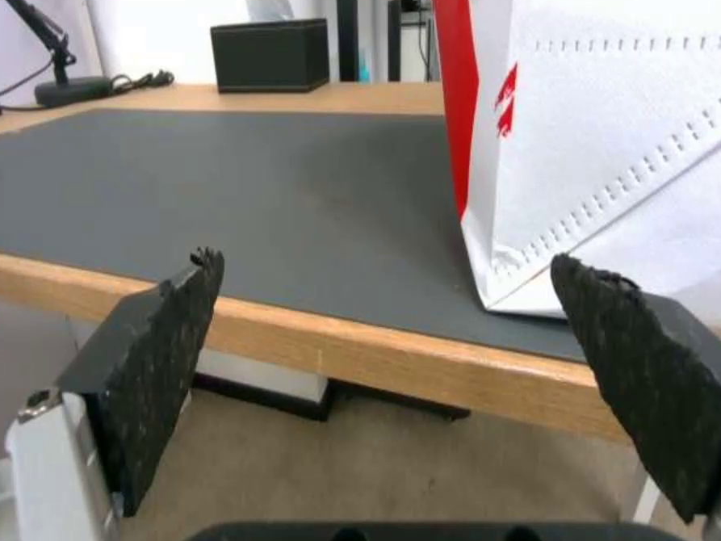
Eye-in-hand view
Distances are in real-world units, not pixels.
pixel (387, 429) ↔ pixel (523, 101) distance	106.7 cm
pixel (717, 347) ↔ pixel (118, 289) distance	30.4 cm
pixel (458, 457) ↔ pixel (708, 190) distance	101.4 cm
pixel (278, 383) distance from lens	125.0 cm
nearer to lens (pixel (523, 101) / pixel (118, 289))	pixel (523, 101)
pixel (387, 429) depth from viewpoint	117.3 cm
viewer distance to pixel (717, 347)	8.0 cm
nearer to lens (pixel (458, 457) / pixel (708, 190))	pixel (708, 190)
